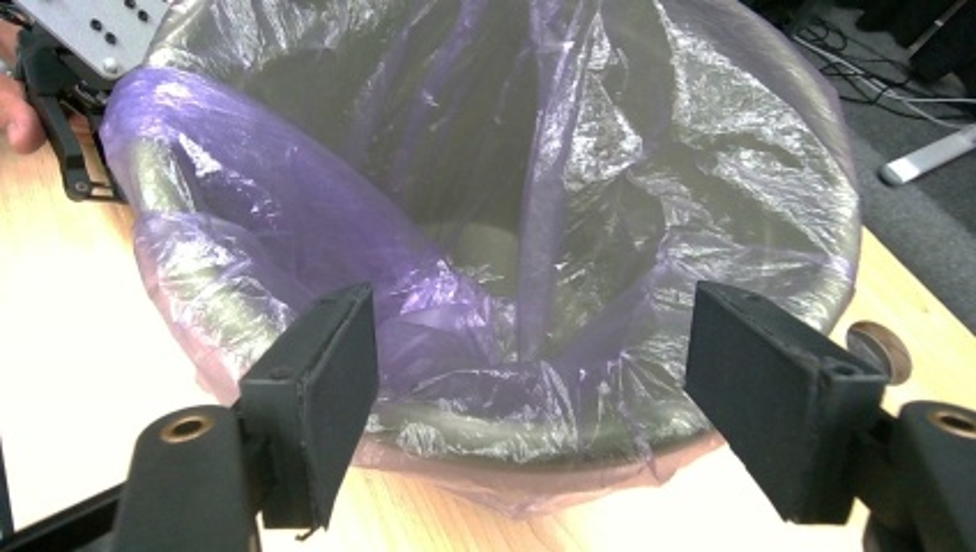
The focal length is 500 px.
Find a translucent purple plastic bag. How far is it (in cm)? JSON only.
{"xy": [553, 173], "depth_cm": 18.1}
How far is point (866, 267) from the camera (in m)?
0.40
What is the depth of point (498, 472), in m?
0.10
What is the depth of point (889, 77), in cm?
159.2
